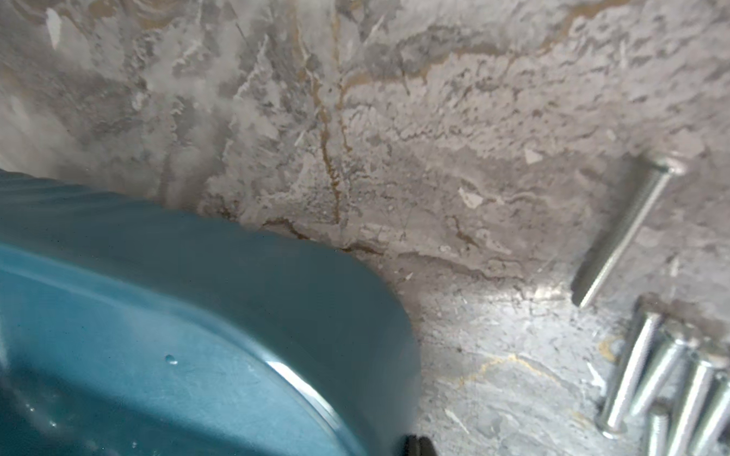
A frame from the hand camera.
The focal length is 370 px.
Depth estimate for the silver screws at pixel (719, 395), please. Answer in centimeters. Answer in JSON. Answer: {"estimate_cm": 9.0}
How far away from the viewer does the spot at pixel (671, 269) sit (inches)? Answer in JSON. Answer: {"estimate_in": 3.4}
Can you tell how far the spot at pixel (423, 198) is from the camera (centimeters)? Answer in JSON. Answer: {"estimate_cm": 11.0}
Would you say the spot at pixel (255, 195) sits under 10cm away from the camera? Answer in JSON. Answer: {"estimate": false}
